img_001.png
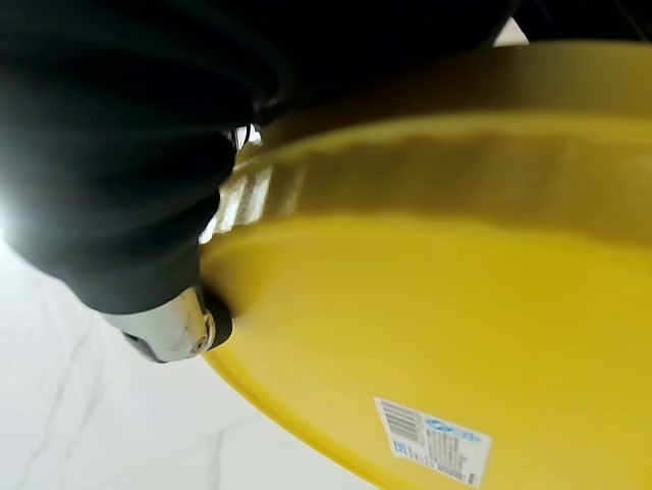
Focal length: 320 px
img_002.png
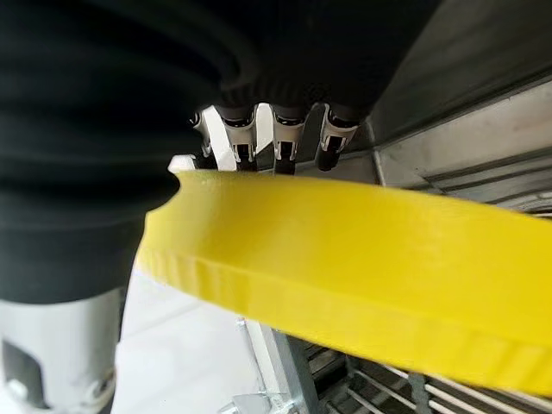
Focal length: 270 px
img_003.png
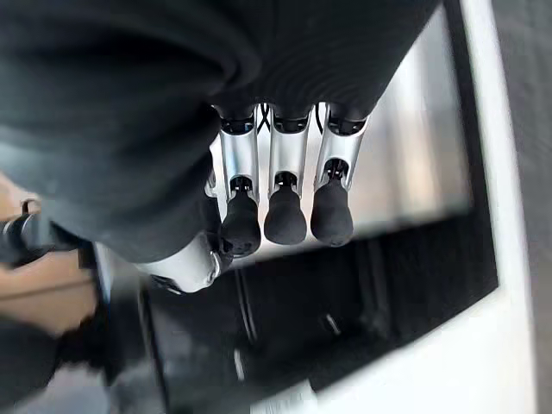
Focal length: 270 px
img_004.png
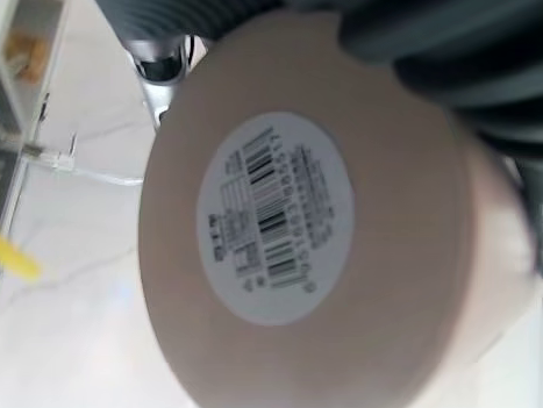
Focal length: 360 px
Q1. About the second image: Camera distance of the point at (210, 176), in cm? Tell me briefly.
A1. Somewhere near 9.5 cm.

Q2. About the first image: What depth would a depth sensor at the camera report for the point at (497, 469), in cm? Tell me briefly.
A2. 13.6 cm from the camera.

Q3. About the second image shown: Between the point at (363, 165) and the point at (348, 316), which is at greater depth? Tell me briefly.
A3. The point at (363, 165), I'd say.

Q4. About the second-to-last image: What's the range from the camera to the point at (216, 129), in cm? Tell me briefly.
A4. 6.4 cm or so.

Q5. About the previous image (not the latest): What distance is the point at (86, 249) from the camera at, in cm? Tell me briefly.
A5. 11.9 cm, roughly.

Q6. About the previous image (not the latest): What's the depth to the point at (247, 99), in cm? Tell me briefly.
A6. I'd estimate 7.6 cm.

